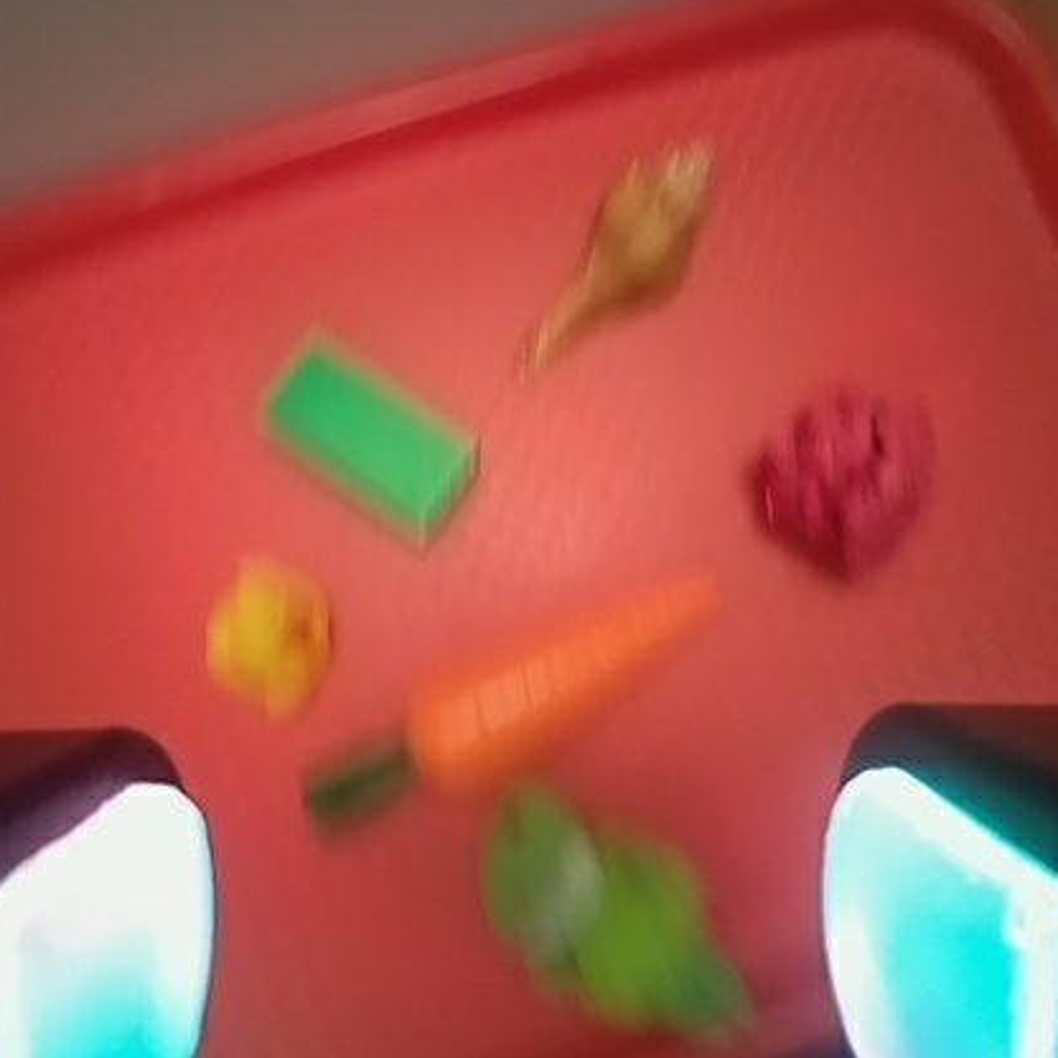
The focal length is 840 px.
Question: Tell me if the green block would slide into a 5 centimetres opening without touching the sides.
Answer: yes

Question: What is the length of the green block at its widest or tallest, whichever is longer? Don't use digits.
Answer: seven centimetres

